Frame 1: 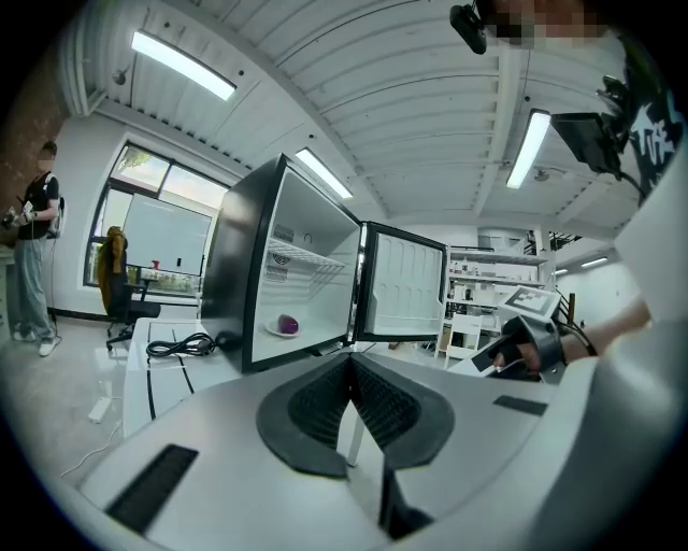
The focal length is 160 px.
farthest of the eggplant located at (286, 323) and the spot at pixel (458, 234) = spot at pixel (458, 234)
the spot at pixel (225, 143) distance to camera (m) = 1.88
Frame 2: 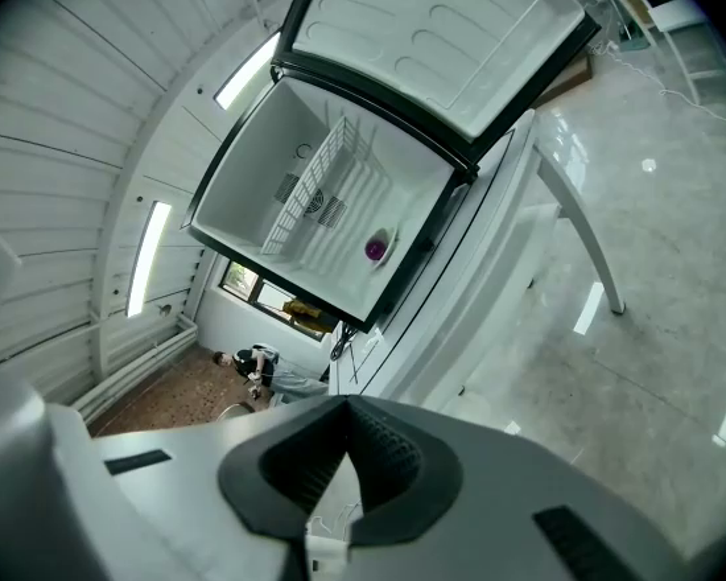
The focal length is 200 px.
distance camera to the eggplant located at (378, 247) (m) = 0.48
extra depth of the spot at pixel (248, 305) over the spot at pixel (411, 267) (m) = 2.77
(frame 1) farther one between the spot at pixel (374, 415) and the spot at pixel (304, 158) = spot at pixel (304, 158)
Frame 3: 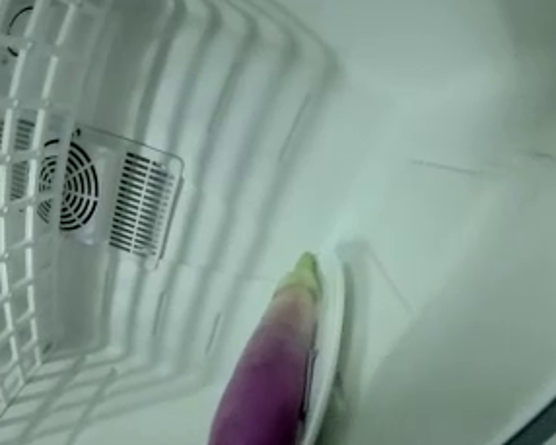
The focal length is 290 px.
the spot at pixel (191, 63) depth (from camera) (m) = 0.23
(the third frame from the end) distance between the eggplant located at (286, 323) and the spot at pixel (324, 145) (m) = 2.57
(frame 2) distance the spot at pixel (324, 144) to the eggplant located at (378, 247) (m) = 0.26
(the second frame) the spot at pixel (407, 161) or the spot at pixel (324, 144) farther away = spot at pixel (407, 161)
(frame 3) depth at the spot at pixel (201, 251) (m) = 0.27
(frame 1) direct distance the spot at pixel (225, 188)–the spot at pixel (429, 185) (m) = 4.10
